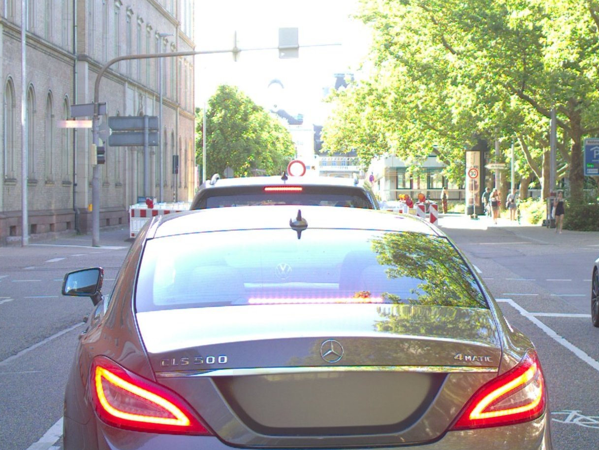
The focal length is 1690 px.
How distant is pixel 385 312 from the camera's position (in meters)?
6.19

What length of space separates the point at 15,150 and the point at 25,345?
1107 inches

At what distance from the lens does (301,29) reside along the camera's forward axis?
47956 mm

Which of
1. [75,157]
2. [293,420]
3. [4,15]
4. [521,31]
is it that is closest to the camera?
[293,420]

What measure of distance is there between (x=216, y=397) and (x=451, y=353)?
83 centimetres

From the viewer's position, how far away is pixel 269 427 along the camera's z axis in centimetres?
567

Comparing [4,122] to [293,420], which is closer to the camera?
[293,420]

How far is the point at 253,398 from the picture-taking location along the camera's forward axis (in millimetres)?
5712

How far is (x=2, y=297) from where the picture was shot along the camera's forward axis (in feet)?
81.1

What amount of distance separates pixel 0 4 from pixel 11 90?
2285 mm

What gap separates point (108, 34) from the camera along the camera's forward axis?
195ft

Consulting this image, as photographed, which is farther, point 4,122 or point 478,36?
point 478,36

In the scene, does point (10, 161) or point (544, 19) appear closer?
point (10, 161)

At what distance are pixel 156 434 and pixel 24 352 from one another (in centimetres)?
1089

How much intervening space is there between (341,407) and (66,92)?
47.8 m

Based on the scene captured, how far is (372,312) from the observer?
6.22m

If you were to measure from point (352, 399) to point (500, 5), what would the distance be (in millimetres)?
61118

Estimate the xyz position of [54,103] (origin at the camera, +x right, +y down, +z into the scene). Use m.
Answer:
(-7.29, -3.59, 50.44)

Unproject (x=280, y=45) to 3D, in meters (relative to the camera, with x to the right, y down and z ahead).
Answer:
(-0.53, -5.05, 47.83)

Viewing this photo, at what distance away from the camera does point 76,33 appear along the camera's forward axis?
5402 cm

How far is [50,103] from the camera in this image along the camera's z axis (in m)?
50.3

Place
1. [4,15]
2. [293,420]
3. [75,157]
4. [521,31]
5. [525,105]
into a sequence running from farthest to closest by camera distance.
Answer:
[525,105] > [521,31] > [75,157] > [4,15] > [293,420]

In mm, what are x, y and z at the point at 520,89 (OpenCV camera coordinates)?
(9429, -5702, 71566)
